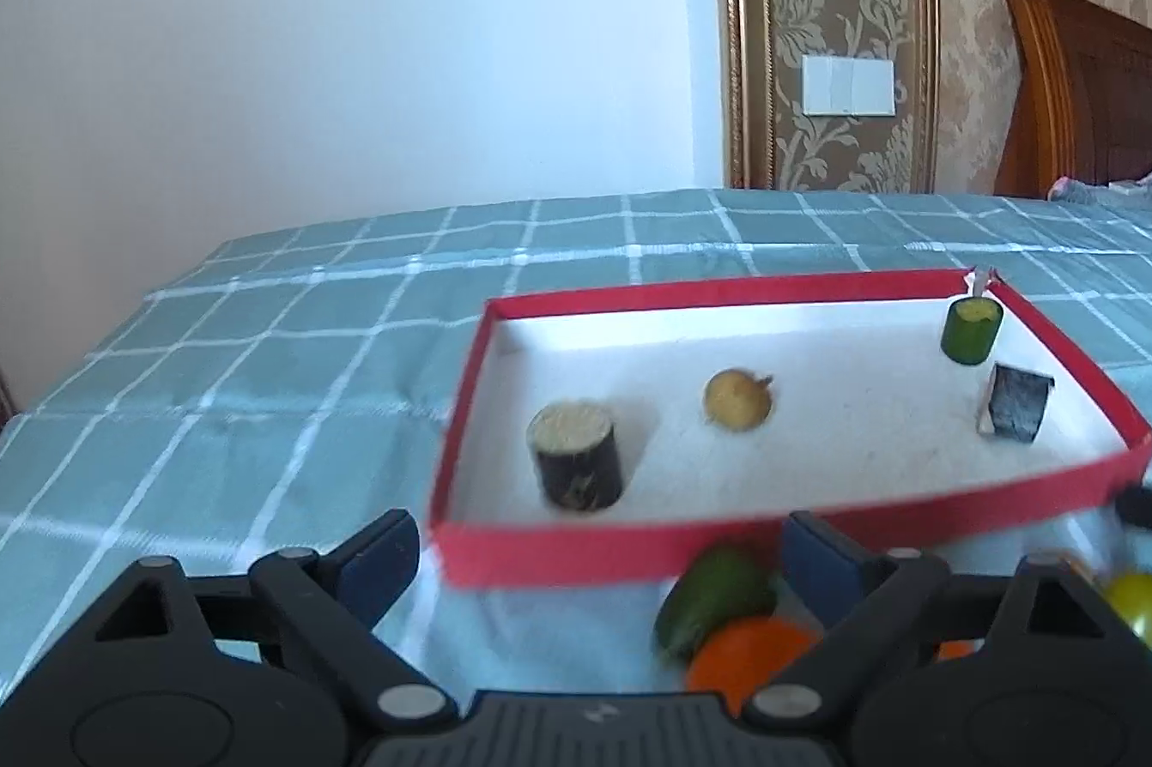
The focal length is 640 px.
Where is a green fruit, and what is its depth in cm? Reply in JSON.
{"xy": [724, 584], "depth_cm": 18.5}
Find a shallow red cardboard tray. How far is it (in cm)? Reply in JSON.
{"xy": [562, 549], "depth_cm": 20.7}
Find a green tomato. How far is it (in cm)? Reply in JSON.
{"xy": [1124, 596], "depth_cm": 15.2}
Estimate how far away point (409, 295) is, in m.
0.465
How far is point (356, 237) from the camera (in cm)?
61.2
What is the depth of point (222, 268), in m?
0.569
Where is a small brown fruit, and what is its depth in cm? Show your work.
Location: (738, 402)
Edge pixels: (703, 392), (770, 408)
Apparent size = √((770 − 703)² + (408 − 392)²) = 69 px
Real size ≈ 3.2 cm
Distance = focal length × real size / apparent size = 640 × 3.2 / 69 = 29.7 cm
